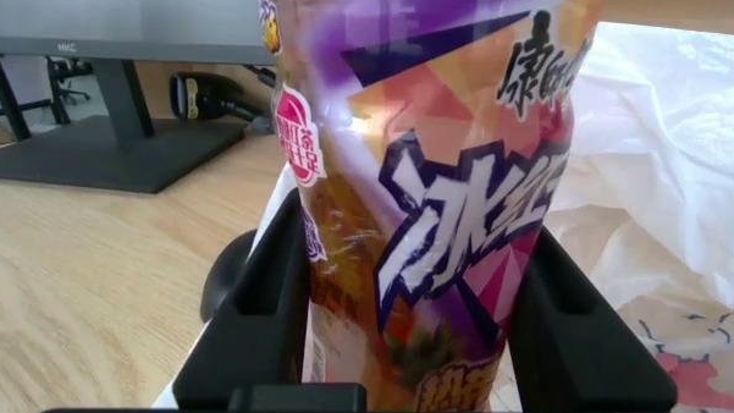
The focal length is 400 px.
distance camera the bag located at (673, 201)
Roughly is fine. ~17 centimeters
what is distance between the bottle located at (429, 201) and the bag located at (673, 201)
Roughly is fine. ~16 centimeters
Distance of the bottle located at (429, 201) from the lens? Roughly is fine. ~6 centimeters
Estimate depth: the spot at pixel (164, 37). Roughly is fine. ~36 centimeters
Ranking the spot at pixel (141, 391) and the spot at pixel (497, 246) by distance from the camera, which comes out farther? The spot at pixel (141, 391)
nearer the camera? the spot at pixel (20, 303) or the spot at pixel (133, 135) The spot at pixel (20, 303)
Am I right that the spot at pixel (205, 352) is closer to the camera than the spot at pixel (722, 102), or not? Yes
